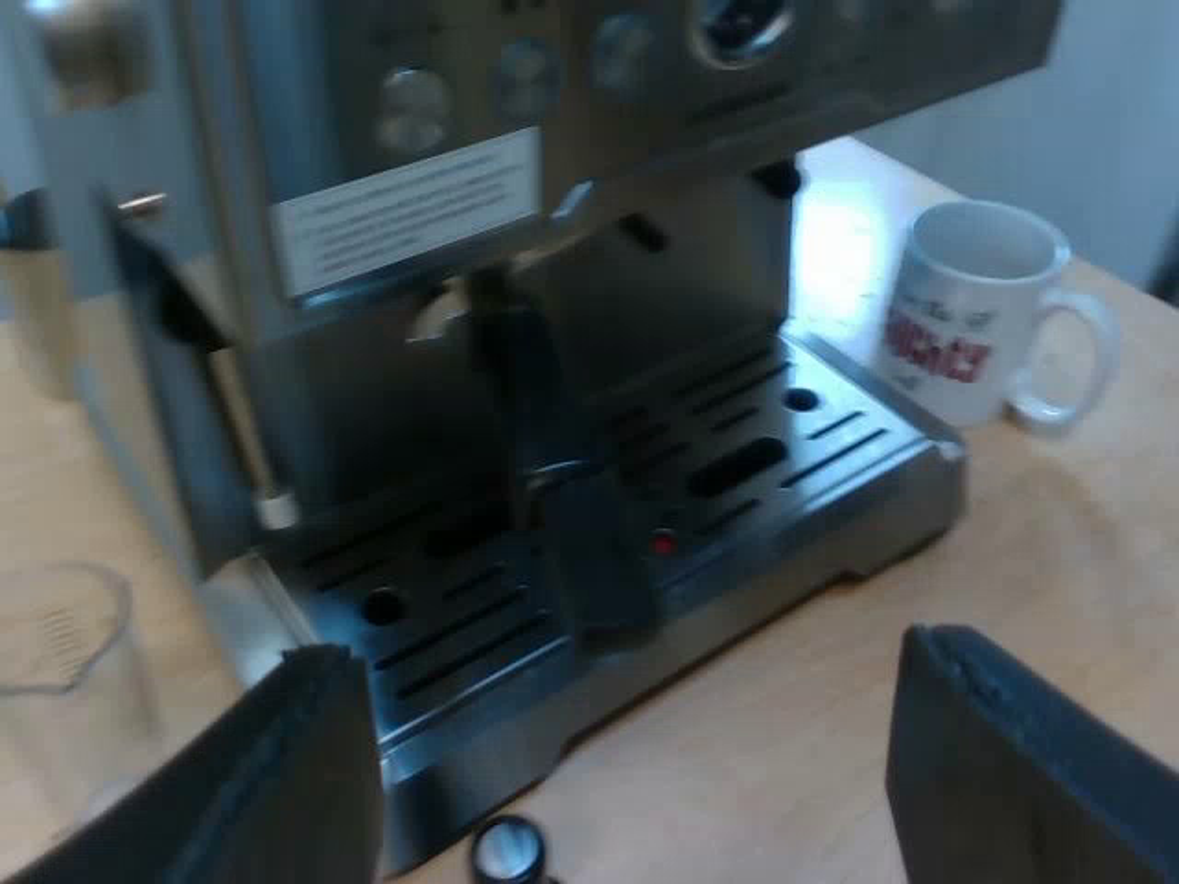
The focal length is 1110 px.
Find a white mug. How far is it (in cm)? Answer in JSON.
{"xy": [977, 290], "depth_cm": 54.4}
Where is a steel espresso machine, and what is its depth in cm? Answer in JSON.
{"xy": [448, 387], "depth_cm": 45.8}
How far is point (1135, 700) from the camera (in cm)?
47.1
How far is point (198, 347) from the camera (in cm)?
37.4
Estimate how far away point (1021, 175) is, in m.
1.27
